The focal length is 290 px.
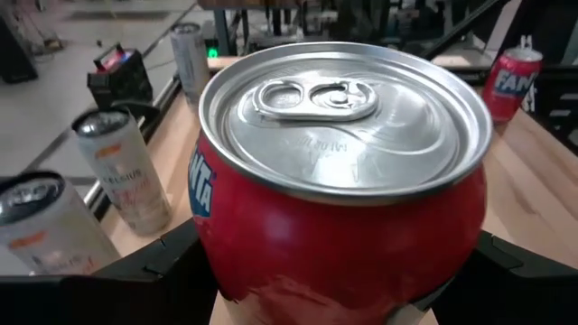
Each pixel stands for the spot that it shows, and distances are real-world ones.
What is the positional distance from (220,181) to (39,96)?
3245mm

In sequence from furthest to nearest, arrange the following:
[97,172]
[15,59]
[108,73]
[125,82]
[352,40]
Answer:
[15,59], [125,82], [108,73], [352,40], [97,172]

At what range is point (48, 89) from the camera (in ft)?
8.306

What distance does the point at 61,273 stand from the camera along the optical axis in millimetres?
238

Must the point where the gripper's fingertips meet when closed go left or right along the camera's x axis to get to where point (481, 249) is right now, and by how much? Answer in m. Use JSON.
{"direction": "right", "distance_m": 0.034}

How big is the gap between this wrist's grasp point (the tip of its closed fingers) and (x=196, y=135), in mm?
469

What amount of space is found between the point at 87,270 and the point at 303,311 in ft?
0.884

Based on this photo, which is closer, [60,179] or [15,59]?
[60,179]

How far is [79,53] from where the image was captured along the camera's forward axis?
10.275 ft

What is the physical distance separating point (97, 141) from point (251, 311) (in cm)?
27.5

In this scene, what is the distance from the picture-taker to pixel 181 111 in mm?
601

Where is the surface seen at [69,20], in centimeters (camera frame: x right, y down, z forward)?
(-301.5, -196.8, 393.2)

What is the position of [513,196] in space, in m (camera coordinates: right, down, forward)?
(0.319, 0.045, 0.415)

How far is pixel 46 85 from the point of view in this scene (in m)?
2.590

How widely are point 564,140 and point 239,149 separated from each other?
26.30 inches

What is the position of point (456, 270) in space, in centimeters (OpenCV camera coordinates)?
(3.5, 2.2, 6.1)

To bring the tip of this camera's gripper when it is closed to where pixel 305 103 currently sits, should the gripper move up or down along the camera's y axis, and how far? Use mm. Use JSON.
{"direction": "up", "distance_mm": 33}

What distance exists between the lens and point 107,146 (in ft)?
0.921

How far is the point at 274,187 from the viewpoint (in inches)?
2.04

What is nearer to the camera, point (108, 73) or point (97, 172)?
point (97, 172)

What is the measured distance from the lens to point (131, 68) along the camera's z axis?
2082 millimetres

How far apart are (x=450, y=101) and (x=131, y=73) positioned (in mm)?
2418

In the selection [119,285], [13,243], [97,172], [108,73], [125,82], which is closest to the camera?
[119,285]

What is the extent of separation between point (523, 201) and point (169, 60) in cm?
320.4

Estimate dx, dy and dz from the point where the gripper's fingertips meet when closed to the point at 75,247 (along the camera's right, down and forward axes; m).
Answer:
(-0.185, 0.048, 0.125)

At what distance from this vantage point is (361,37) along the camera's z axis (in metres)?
0.418

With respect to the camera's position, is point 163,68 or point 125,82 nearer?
point 125,82
